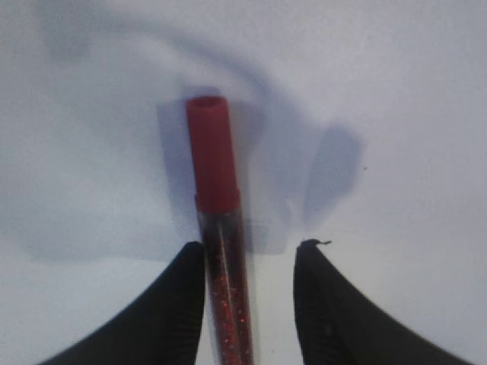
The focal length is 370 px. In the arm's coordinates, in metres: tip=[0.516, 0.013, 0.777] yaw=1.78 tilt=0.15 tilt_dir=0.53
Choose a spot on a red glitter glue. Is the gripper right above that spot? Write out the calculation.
Red glitter glue: pixel (217, 227)
Going straight down, the gripper lands at: (250, 260)
Gap right in the image: about -0.011 m
Gap up in the image: about 0.017 m
Image right, in the arm's axes = (cos(yaw), sin(yaw)) = (cos(1.78), sin(1.78)) = (-0.208, 0.978)
Image up, in the arm's axes = (-sin(yaw), cos(yaw)) = (-0.978, -0.208)
Move = gap right * image right + gap up * image up = -0.011 * (-0.208, 0.978) + 0.017 * (-0.978, -0.208) = (-0.014, -0.014) m
New position = tip + move = (0.516, 0.013) + (-0.014, -0.014) = (0.502, -0.001) m
Distance to move = sqrt((-0.014)^2 + (-0.014)^2) = 0.01980 m
Lined up (within 0.02 m)? 0.01980 < 0.02, so yes
